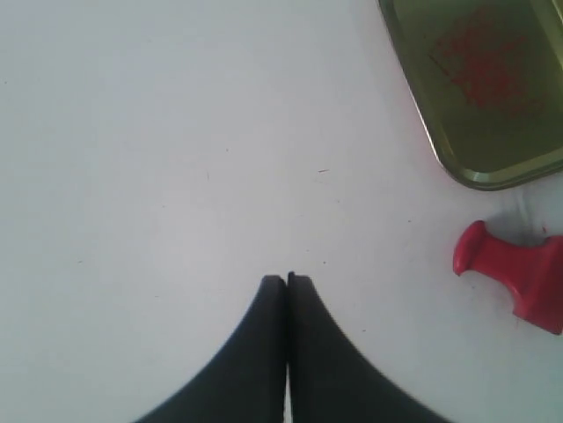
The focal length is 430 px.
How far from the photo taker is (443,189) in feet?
0.739

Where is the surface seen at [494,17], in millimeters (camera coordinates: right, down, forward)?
(112, -91, 229)

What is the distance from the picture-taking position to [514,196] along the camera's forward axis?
0.220m

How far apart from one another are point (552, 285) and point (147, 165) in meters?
0.213

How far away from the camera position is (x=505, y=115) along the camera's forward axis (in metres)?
0.223

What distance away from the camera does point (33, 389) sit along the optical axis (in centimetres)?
24.4

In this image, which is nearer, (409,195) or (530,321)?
(530,321)

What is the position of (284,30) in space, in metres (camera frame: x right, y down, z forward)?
(0.003, -0.092, 0.248)

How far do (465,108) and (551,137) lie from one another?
43 millimetres

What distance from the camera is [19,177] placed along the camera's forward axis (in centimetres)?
26.1

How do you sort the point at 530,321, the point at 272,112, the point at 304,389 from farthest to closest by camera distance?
1. the point at 272,112
2. the point at 530,321
3. the point at 304,389

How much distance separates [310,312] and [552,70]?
20.3 cm

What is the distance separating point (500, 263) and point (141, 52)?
0.742 ft

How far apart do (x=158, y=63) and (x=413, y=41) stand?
0.145 m

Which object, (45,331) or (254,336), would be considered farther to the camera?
(45,331)

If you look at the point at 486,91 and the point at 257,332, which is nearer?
the point at 257,332

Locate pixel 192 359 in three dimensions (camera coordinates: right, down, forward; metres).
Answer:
(-0.047, 0.090, 0.233)

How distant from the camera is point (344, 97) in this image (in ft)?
0.782

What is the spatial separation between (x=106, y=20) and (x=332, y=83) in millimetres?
143

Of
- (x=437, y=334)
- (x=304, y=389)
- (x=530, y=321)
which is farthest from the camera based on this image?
(x=437, y=334)

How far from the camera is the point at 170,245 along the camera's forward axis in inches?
9.55

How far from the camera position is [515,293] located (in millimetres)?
203

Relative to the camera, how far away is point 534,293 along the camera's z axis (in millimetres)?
196
